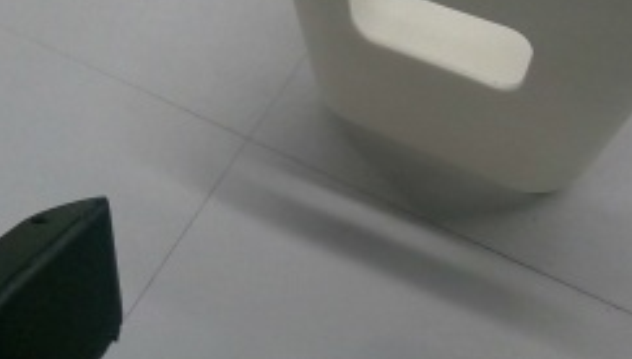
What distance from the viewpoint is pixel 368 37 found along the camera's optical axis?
138 mm

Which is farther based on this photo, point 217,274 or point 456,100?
point 217,274

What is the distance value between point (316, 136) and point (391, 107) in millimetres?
34

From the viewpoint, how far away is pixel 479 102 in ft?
0.448

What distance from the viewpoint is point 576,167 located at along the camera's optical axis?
0.503 feet

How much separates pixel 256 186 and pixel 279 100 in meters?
0.033

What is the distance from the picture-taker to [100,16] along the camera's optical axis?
22.1cm

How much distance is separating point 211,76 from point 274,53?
0.024 m

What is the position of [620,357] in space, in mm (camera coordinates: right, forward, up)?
(84, 151, -49)

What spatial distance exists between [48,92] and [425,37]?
0.137 m

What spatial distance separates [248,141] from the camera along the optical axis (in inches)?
7.49

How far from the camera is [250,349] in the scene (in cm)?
16.0

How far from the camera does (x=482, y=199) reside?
0.572ft

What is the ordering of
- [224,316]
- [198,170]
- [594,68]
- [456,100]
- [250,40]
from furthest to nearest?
1. [250,40]
2. [198,170]
3. [224,316]
4. [456,100]
5. [594,68]

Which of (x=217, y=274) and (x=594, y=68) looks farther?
(x=217, y=274)

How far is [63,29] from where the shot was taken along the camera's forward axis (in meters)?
0.219

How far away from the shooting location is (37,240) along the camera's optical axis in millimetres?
74

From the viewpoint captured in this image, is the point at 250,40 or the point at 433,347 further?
the point at 250,40

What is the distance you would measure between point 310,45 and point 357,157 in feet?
0.141

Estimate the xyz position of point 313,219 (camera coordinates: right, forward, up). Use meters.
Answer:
(-0.001, 0.176, -0.013)

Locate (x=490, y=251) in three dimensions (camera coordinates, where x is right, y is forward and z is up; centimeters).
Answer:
(5.2, 16.7, -2.1)

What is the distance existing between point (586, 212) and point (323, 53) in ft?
0.306

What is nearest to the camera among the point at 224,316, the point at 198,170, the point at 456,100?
the point at 456,100
